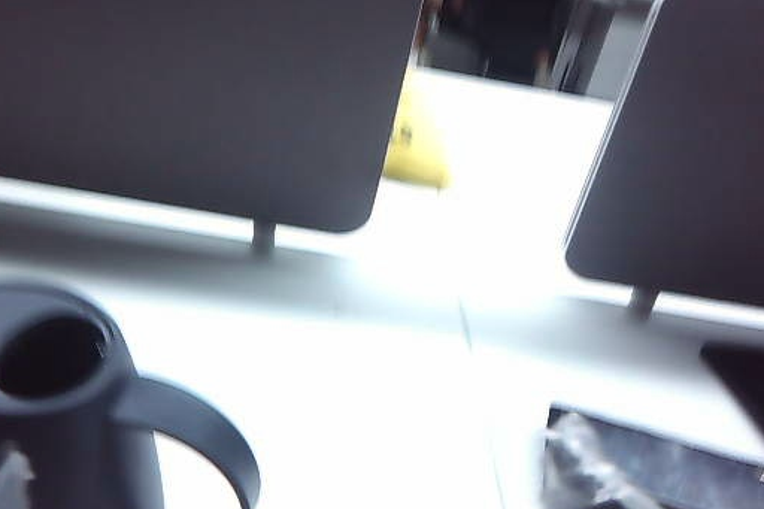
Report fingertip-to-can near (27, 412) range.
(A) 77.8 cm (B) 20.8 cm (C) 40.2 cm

B

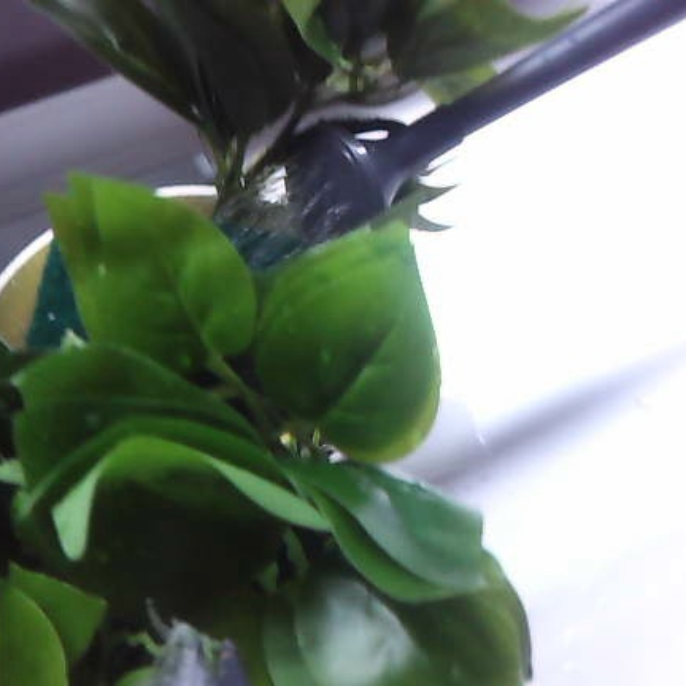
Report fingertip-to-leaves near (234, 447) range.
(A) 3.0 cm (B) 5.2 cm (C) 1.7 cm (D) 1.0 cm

B

